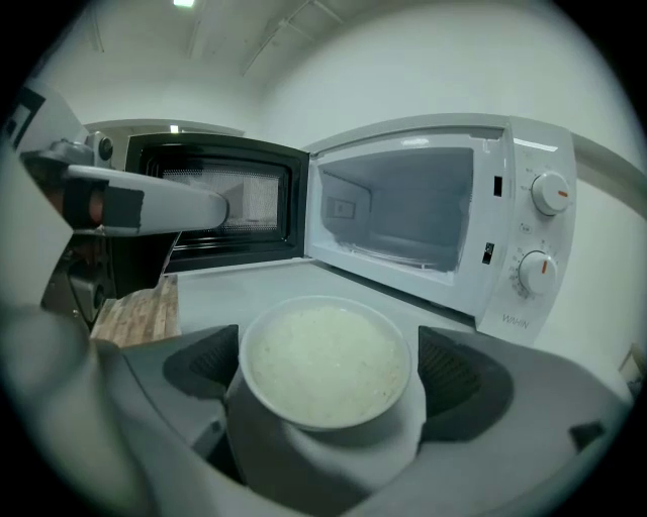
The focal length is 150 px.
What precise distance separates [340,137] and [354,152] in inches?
1.75

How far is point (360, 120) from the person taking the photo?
2.455 ft

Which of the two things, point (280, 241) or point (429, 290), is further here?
point (280, 241)

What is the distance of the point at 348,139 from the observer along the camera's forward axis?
0.729 feet

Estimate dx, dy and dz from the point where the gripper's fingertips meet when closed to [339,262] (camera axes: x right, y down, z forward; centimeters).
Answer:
(3.6, -4.7, 18.3)

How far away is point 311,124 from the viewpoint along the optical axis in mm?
1034

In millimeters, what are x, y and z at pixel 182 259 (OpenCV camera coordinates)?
(-241, 0, 208)

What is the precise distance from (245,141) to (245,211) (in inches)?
4.88

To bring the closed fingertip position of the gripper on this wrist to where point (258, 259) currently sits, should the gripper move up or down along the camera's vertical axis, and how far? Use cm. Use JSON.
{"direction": "up", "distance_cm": 5.3}

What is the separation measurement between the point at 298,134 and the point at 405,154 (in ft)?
4.69

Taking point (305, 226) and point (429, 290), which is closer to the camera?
point (429, 290)

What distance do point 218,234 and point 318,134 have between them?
1.20 m

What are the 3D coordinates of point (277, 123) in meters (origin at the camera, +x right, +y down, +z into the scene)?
(-0.530, -1.554, 1.383)

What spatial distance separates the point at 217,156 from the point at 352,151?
223mm

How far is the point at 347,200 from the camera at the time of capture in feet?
1.40

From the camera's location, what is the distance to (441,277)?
0.19 meters

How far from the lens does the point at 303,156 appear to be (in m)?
0.27

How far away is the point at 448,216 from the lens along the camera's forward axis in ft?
1.07

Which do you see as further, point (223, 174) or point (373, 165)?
point (373, 165)

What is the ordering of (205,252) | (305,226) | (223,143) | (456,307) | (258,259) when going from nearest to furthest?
(456,307), (223,143), (205,252), (258,259), (305,226)

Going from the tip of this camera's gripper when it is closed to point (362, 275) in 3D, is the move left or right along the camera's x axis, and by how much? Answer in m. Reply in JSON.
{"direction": "right", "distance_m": 0.073}

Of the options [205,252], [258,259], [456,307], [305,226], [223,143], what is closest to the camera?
[456,307]

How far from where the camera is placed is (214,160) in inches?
7.62

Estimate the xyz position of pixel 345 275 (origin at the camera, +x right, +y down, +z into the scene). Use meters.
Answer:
(0.043, 0.033, 0.305)

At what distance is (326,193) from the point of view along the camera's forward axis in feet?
1.14

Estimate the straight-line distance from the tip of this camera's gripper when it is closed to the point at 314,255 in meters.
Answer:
0.23

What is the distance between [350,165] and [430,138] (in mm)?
153
